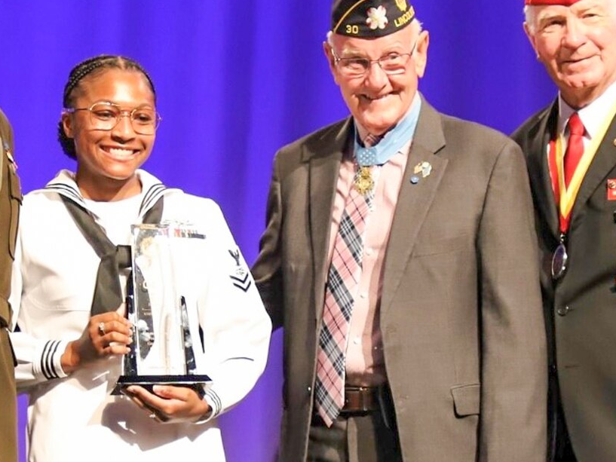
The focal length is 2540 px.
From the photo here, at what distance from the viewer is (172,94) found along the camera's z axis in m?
8.94

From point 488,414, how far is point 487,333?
0.58ft

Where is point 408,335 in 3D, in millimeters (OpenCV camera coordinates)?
(204, 213, 5160)

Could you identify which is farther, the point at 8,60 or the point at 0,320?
the point at 8,60

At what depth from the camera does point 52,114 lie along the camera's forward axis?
8.90 m

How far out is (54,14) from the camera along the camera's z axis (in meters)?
8.92

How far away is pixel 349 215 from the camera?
5.50 m

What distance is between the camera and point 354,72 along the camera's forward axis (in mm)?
5566

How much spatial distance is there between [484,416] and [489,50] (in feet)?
12.9

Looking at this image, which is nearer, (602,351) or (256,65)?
(602,351)

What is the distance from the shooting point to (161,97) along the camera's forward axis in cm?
892

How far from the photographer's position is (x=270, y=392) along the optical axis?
8.78m

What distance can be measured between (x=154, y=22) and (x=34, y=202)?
3.62 metres

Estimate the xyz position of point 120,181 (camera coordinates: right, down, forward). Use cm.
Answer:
(-41, -11, 550)

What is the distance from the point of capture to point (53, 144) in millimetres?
8856

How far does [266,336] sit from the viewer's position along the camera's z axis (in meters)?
5.52

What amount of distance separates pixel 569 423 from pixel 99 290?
1027 mm

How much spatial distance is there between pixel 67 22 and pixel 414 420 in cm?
413

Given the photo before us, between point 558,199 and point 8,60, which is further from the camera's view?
point 8,60

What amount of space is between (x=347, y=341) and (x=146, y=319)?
50 cm

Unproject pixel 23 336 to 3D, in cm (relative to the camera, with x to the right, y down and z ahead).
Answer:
(-58, 22, 517)
